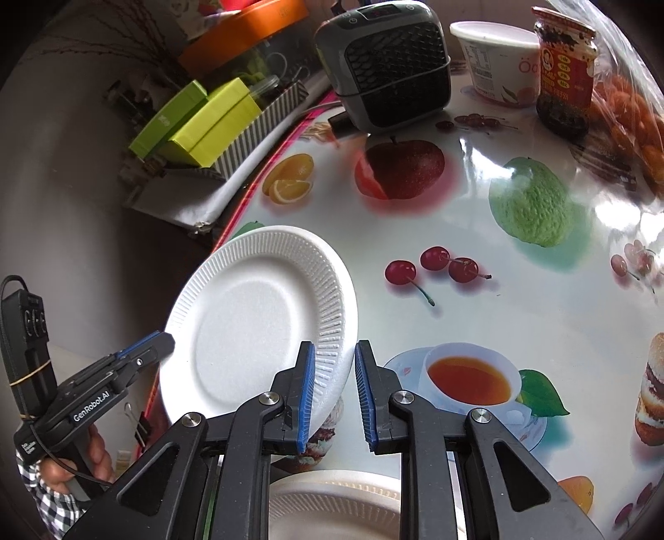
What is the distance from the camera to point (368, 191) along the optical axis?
20.6 centimetres

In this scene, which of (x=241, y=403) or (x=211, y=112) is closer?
(x=241, y=403)

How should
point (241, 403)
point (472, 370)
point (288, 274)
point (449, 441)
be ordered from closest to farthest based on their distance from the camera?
point (449, 441) → point (472, 370) → point (241, 403) → point (288, 274)

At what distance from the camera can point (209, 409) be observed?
15.5cm

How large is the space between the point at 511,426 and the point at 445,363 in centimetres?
5.8

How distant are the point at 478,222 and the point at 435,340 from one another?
88 millimetres

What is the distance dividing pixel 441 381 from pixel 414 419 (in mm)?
73

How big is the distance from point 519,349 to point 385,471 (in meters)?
0.11

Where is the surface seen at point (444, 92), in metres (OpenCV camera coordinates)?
(0.111, -0.187, 0.182)

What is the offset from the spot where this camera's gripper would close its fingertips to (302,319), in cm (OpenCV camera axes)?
(-1.9, -1.4, 2.8)

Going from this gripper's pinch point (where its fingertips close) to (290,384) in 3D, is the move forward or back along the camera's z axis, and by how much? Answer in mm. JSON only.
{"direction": "back", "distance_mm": 37}

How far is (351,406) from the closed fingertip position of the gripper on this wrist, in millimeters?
44

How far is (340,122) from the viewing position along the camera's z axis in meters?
0.25

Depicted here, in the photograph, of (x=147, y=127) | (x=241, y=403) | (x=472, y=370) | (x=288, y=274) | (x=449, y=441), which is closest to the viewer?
(x=449, y=441)

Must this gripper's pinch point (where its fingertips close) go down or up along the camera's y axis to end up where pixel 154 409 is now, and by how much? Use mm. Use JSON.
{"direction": "down", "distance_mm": 112}

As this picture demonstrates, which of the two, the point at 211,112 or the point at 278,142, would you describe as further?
the point at 278,142

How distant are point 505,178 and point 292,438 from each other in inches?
8.59

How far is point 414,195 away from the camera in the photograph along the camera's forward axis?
185 mm

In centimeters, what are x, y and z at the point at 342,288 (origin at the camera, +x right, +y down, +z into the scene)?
(0.6, 0.3, 14.1)

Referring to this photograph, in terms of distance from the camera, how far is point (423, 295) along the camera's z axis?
0.506 ft

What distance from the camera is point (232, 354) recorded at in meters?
0.17

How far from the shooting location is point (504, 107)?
0.18 m

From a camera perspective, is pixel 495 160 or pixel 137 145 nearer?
pixel 495 160

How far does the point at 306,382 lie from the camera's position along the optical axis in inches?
3.66

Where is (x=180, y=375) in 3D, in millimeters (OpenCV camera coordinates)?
(-125, 76, 176)

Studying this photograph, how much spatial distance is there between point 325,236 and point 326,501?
188 mm

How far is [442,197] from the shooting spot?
17.5cm
